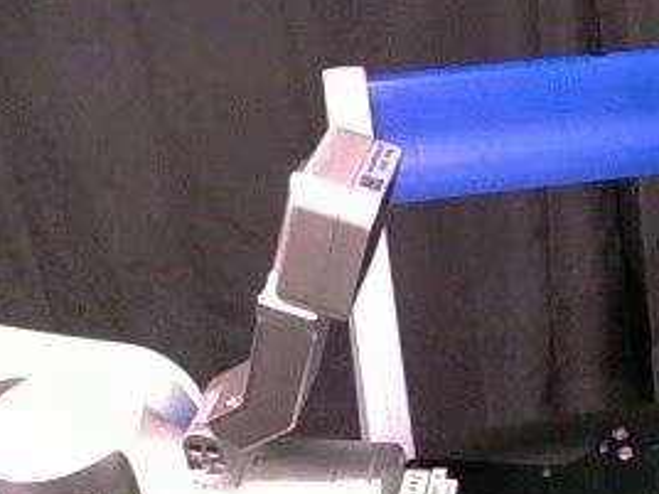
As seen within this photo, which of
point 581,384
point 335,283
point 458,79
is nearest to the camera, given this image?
point 335,283

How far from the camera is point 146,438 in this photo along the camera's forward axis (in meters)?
0.354

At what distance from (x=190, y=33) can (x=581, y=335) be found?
59.1 cm

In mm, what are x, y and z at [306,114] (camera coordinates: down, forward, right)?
(-160, 1191, -25)

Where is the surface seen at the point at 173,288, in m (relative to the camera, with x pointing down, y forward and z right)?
(0.054, 1.266, -0.192)

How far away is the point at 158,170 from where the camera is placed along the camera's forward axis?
1245mm

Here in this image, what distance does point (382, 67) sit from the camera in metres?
1.160

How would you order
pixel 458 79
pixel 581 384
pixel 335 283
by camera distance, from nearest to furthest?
pixel 335 283 → pixel 458 79 → pixel 581 384

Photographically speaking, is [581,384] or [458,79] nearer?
[458,79]

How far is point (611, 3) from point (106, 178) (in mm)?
661

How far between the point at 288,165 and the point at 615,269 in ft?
1.398

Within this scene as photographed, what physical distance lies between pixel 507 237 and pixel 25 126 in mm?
629

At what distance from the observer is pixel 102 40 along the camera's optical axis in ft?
4.050

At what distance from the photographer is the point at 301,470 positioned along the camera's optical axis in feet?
1.121

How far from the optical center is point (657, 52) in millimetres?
514

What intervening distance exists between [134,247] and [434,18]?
18.62 inches

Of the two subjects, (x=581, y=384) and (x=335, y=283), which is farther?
(x=581, y=384)

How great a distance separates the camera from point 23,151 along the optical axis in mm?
1284

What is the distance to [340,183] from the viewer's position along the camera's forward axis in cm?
26.1

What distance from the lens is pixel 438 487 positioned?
1.125 feet

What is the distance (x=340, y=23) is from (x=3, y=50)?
16.72 inches

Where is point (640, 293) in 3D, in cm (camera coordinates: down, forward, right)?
(4.9, 99.1, 32.9)
